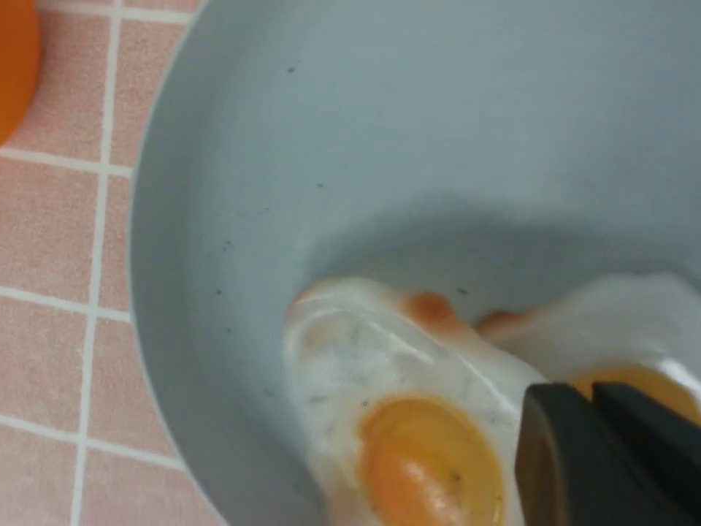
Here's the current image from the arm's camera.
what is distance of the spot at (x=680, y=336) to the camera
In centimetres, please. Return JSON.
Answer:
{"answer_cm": 15.1}
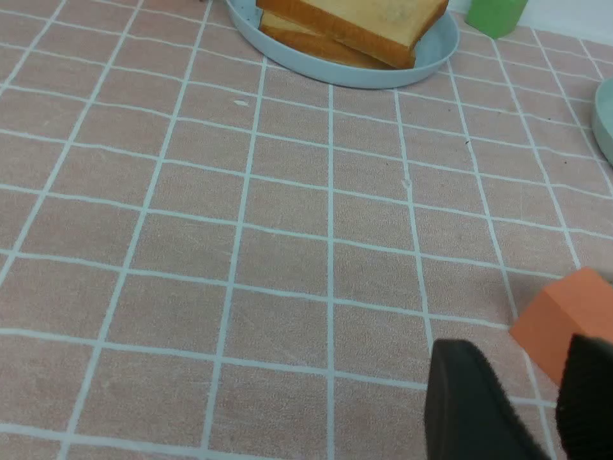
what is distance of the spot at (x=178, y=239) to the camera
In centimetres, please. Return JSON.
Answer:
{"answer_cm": 29.0}
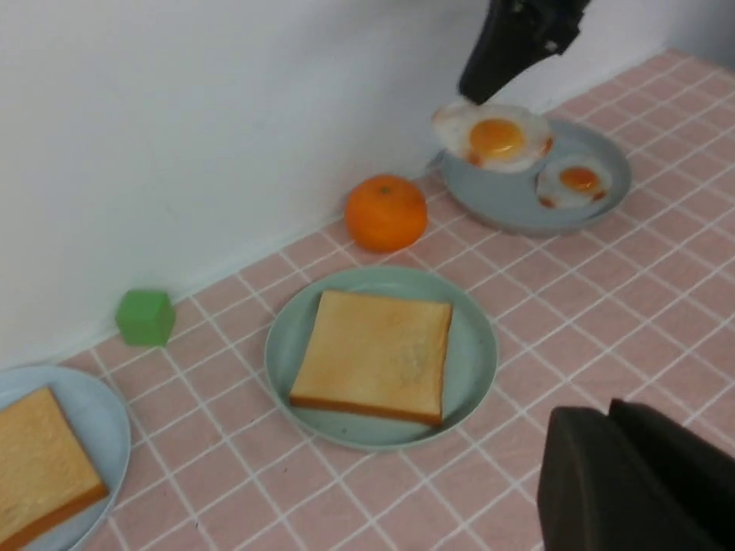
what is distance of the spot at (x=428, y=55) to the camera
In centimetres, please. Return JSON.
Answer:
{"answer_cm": 66.5}
